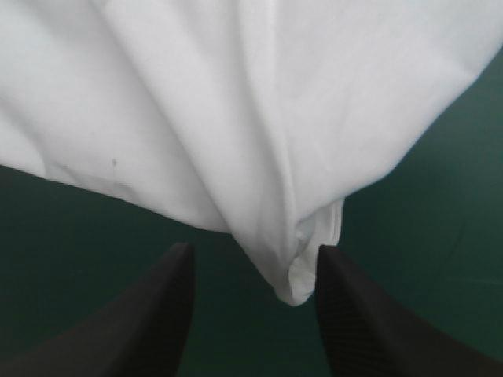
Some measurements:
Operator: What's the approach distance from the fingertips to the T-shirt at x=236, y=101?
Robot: 5.1cm
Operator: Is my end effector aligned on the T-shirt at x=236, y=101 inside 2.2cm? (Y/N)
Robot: N
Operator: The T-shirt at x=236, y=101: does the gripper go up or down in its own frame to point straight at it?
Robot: up
